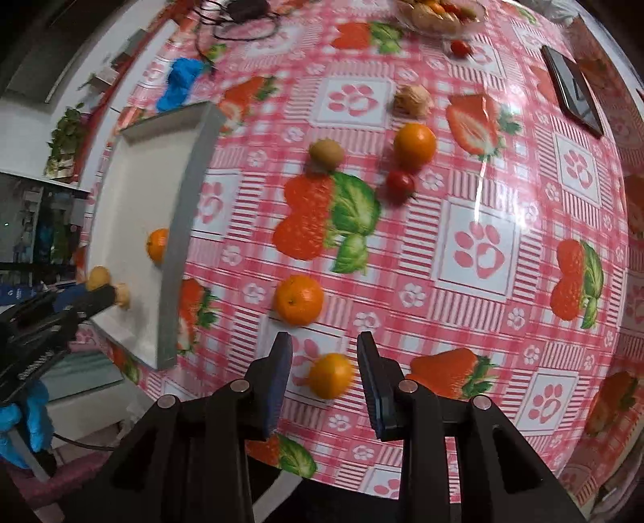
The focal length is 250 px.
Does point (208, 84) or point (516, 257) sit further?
point (208, 84)

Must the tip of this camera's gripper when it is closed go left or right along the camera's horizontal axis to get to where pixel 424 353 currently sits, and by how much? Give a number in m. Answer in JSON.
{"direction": "right", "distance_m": 0.080}

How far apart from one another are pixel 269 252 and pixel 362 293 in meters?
0.090

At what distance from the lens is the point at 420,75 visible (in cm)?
19.1

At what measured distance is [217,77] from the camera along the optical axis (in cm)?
24.8

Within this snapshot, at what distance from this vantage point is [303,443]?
20.1 centimetres

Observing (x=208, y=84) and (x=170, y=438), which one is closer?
(x=170, y=438)

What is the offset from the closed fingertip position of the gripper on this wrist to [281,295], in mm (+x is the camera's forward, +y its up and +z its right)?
(63, 19, -34)

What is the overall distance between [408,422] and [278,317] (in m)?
0.170

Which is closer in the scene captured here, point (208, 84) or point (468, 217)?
point (468, 217)

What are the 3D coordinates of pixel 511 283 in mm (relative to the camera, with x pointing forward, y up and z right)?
(166, -8, 157)

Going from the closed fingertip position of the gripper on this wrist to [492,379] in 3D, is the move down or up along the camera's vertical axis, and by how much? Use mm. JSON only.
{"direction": "down", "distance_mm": 56}

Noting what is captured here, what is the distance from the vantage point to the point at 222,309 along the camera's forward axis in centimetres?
22.9

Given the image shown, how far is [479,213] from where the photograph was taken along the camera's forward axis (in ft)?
0.575

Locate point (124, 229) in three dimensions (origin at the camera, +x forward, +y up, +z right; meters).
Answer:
(0.277, 0.065, -0.295)

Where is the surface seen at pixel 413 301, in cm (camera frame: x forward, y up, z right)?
(18.6, -2.2, 7.0)

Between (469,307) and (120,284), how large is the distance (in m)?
0.416

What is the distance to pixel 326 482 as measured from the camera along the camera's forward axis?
0.193 metres

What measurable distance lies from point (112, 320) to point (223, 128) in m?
0.326

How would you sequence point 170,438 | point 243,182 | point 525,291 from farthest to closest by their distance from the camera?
point 243,182 → point 525,291 → point 170,438

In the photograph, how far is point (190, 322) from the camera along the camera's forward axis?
237mm

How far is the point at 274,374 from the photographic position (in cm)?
8.3

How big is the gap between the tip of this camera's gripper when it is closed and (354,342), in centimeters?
7.2

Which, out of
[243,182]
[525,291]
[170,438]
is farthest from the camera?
[243,182]

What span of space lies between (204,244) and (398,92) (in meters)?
0.246

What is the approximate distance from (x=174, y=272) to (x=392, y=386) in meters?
0.236

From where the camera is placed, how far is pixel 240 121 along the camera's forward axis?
23.4 centimetres
